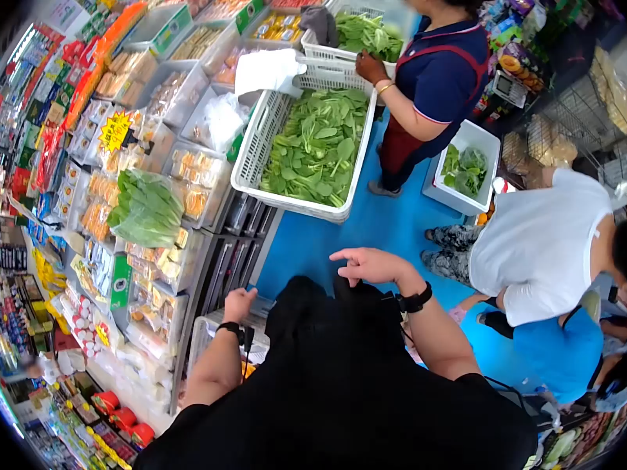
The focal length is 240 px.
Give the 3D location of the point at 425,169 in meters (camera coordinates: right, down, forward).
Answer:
(0.771, -0.445, 1.483)

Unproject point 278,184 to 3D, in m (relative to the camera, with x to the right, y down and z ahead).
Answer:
(-0.138, -0.197, 0.924)

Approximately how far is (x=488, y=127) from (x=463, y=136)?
245mm

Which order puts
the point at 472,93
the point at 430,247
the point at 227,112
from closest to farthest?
the point at 472,93 → the point at 227,112 → the point at 430,247

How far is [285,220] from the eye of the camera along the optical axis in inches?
65.46

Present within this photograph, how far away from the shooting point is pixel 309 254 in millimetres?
1719

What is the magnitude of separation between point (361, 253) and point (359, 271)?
37mm

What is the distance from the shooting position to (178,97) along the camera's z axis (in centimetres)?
78.9

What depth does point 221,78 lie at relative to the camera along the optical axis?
84.9 cm

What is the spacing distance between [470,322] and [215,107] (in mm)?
2123

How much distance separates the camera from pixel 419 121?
22.68 inches

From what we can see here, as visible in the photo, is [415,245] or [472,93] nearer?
[472,93]

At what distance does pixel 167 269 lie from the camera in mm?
828

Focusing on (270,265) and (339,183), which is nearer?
(339,183)

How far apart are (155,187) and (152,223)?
0.413 ft

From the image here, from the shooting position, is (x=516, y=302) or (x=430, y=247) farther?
(x=430, y=247)

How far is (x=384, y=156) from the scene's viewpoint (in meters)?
1.09

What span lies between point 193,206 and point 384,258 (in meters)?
0.72

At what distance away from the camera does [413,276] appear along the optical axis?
1.443 ft

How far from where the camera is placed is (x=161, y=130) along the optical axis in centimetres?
74.1

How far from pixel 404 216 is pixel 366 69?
3.899 feet

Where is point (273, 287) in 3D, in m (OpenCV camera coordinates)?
(-0.293, 0.384, 1.717)

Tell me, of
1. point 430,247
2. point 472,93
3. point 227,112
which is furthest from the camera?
point 430,247
